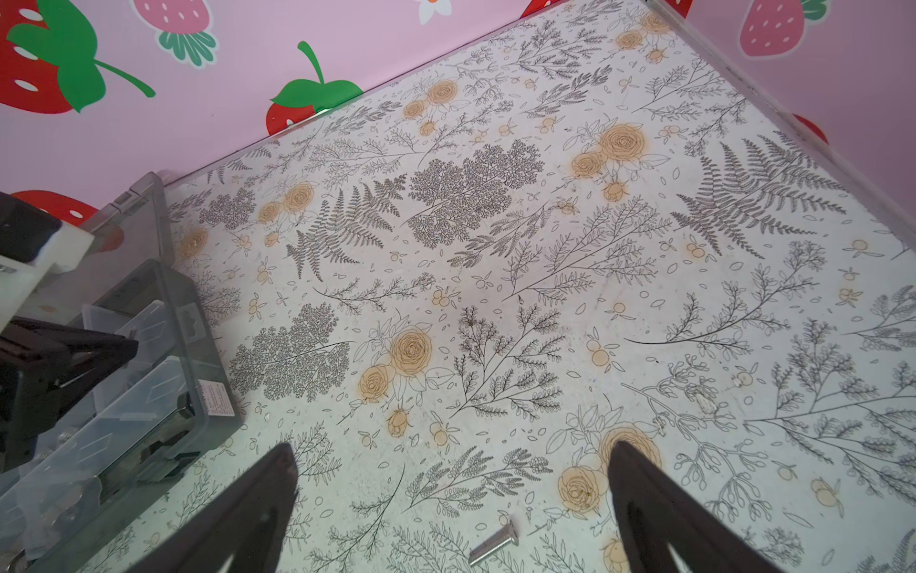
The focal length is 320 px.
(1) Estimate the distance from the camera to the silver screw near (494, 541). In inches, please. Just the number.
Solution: 8.7
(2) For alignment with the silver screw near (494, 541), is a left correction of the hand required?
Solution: No
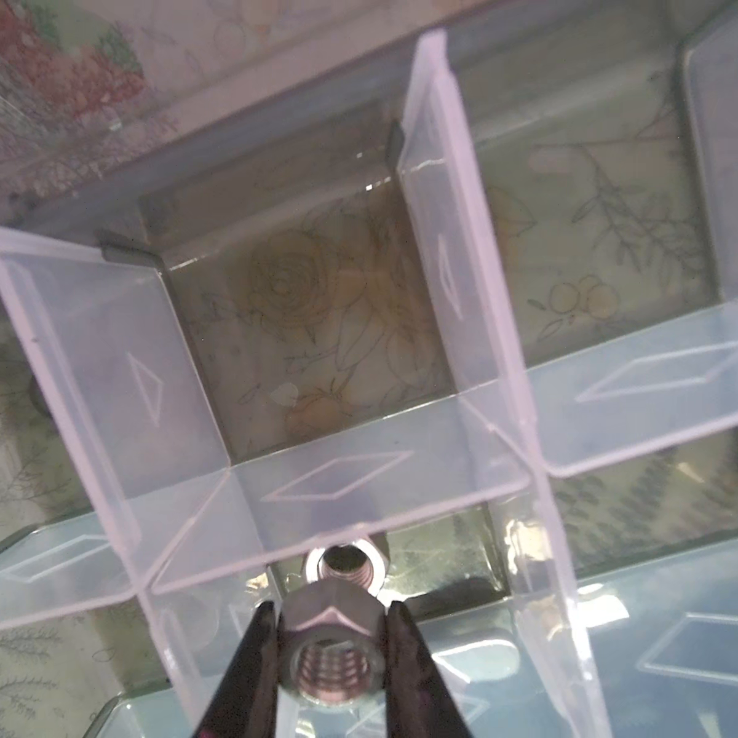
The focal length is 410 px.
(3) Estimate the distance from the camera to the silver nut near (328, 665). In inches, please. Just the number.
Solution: 3.4
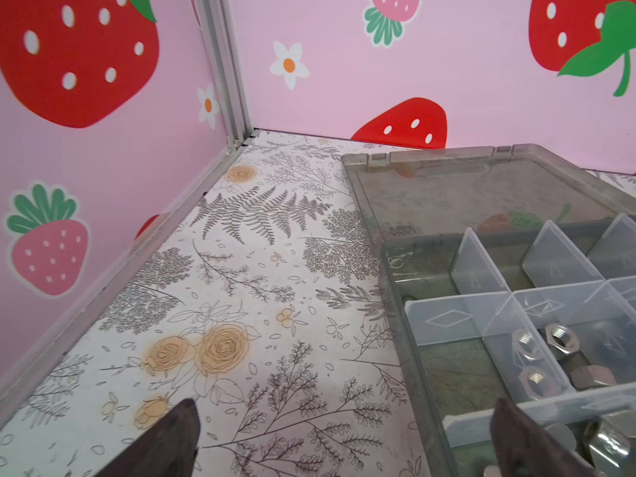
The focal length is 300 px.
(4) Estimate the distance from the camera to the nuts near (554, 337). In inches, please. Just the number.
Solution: 9.1
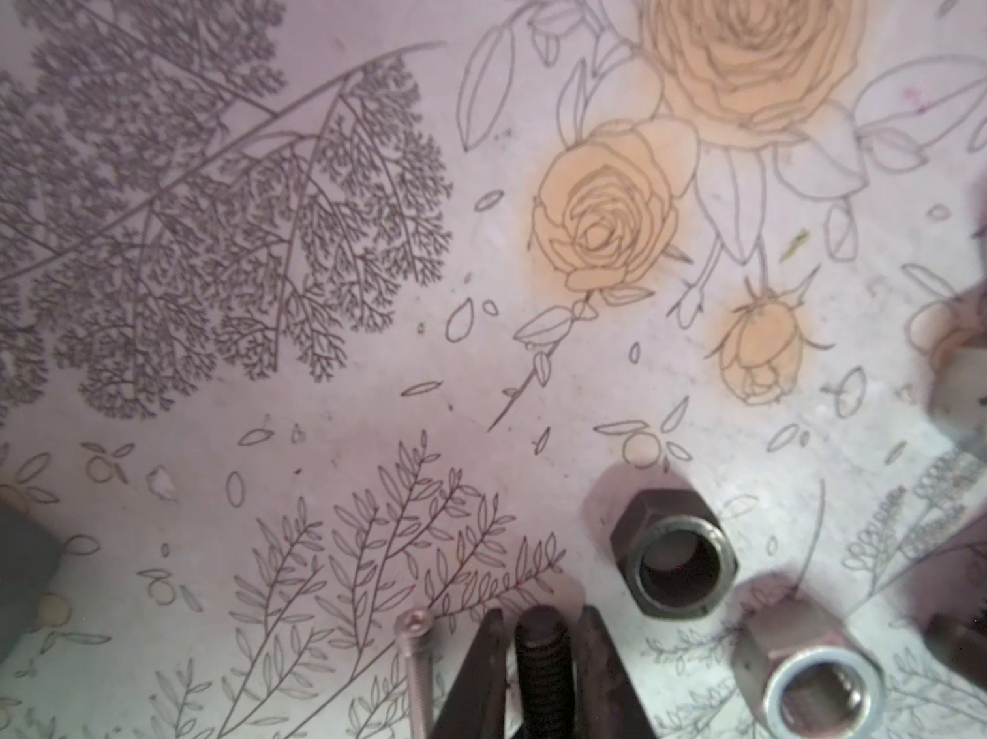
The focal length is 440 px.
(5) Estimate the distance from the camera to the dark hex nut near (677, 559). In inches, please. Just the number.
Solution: 3.5
